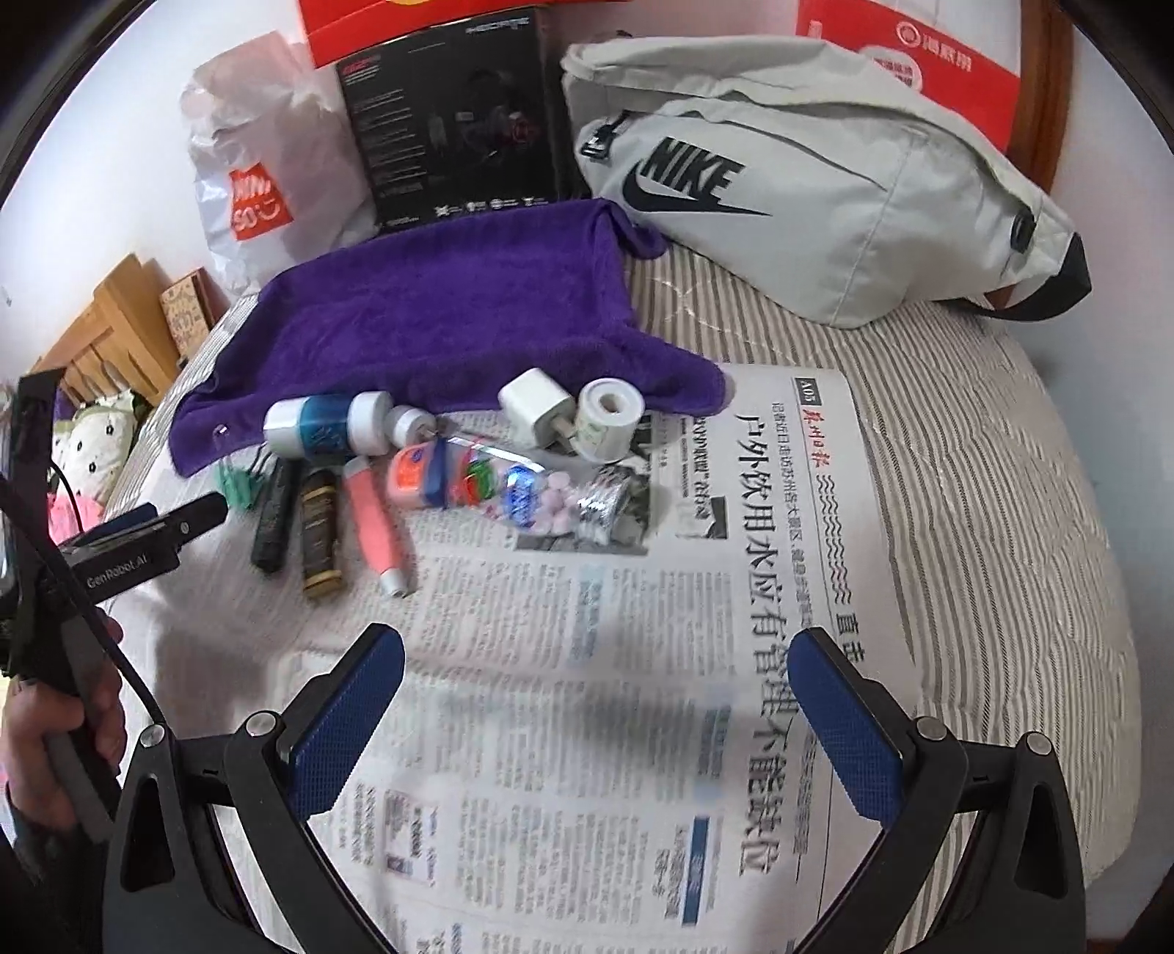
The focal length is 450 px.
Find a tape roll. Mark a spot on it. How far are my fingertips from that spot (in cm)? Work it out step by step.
Where the fingertips would meet: pixel (600, 624), depth ~ 12.9 cm
Tape roll: pixel (609, 405), depth ~ 21.0 cm
Ahead = object depth - fingertip depth = 21.0 - 12.9 = 8.1 cm
Right of the fingertips ~ 0.5 cm
Down from the fingertips ~ -8.1 cm
Straight-line distance = sqrt(ahead**2 + right**2 + down**2) = sqrt(8.1**2 + 0.5**2 + (-8.1)**2) = 11.5 cm
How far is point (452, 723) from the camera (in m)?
0.156
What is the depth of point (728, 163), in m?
0.237
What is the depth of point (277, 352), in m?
0.306
